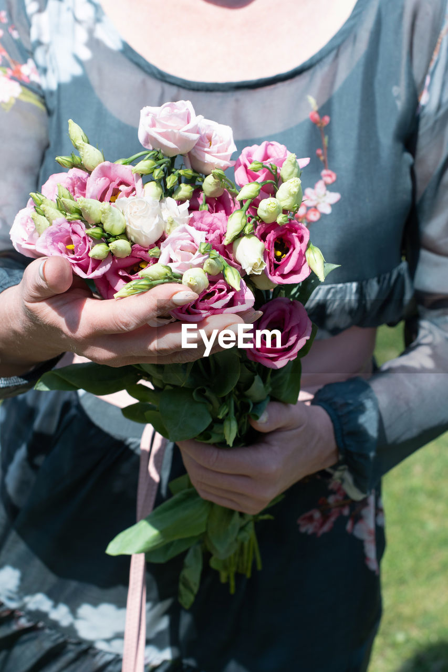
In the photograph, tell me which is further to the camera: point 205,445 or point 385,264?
point 385,264

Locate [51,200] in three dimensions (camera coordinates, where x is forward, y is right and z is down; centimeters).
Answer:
(67, -20, -15)

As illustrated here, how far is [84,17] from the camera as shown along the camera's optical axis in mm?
1006

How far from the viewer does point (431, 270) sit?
1.08m

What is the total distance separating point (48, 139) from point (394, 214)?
2.00 ft

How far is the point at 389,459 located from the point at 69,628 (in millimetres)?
686

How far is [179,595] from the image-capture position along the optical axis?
3.53 feet

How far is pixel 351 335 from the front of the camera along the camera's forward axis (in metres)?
1.11

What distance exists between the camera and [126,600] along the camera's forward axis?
1.11m

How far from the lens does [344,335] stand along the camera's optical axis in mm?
1093

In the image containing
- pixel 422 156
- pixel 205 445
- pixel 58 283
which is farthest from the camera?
pixel 422 156

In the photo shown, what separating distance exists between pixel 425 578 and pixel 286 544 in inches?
63.3

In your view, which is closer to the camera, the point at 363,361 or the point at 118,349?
the point at 118,349

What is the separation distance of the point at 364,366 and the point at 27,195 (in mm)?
713

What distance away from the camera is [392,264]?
1.06 metres

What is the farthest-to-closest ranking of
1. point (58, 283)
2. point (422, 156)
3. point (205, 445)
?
1. point (422, 156)
2. point (205, 445)
3. point (58, 283)

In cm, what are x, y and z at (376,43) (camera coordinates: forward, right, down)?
(99, 26, -49)

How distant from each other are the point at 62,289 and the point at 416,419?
709mm

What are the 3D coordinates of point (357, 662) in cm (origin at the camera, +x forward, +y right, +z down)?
(121, 28, 68)

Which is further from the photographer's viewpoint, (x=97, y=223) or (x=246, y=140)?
(x=246, y=140)

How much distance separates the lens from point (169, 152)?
0.66m

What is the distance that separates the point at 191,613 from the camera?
1.11 m

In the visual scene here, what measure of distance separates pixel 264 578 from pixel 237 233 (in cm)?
75
